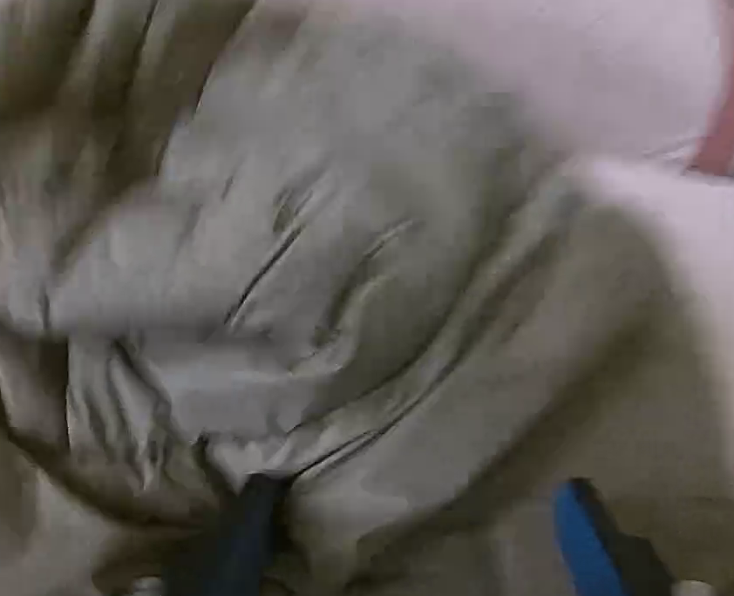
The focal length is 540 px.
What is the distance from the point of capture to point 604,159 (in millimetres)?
461

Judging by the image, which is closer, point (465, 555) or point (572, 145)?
point (465, 555)

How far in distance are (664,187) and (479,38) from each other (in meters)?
0.229

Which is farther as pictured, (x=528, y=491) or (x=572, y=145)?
(x=572, y=145)

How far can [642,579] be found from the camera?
2.72 inches

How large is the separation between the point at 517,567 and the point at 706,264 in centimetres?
36.4

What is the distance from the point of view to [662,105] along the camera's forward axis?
45.0 cm

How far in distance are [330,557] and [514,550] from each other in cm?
4.9

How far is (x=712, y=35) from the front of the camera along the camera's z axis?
1.394ft

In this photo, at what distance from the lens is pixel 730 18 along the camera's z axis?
429 mm

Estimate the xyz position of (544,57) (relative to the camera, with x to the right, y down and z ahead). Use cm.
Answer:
(14.1, -20.4, 40.0)

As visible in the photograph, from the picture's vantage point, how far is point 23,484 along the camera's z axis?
0.114 metres

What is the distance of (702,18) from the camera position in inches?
16.37

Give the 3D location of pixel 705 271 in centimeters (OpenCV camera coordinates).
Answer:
(27.0, -2.7, 37.2)

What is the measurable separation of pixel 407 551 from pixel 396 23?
357mm

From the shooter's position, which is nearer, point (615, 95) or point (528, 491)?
point (528, 491)

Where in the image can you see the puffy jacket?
[270,302]

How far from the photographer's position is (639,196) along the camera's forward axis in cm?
42.0
